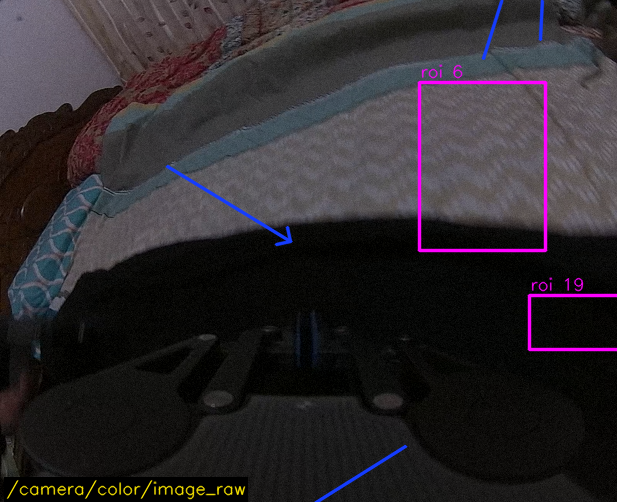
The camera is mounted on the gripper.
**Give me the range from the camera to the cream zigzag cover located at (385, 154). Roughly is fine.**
27 cm

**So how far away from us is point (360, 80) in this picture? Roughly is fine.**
41 cm

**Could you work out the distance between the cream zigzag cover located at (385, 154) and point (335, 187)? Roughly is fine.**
6 cm

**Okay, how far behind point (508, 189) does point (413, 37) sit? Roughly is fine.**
24 cm

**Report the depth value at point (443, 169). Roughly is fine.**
22 cm

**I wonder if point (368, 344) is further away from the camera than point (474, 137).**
nope

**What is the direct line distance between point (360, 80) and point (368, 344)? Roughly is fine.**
45 cm

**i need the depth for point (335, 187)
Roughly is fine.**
28 cm

